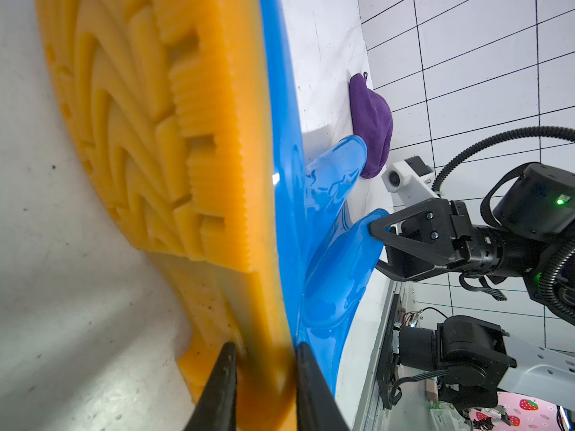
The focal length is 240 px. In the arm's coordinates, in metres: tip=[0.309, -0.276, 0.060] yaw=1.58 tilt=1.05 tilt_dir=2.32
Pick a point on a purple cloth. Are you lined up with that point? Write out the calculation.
Purple cloth: pixel (372, 120)
Spot straight below the gripper: (186, 330)
Offset right in the picture ≈ 0.312 m
Offset up in the picture ≈ 0.230 m
Picture right, in the arm's axes = (cos(yaw), sin(yaw)) = (cos(1.58), sin(1.58)) = (-0.009, 1.000)
Picture up, in the arm's axes = (-sin(yaw), cos(yaw)) = (-1.000, -0.009)
Move = offset right × picture right + offset up × picture up = 0.312 × (-0.009, 1.000) + 0.230 × (-1.000, -0.009) = (-0.233, 0.310) m
New position = tip + move = (0.309, -0.276) + (-0.233, 0.310) = (0.076, 0.034) m
Distance to move = √((-0.233)² + 0.310²) = 0.388 m
Lined up (within 0.02 m)? 0.388 ≥ 0.02, so no
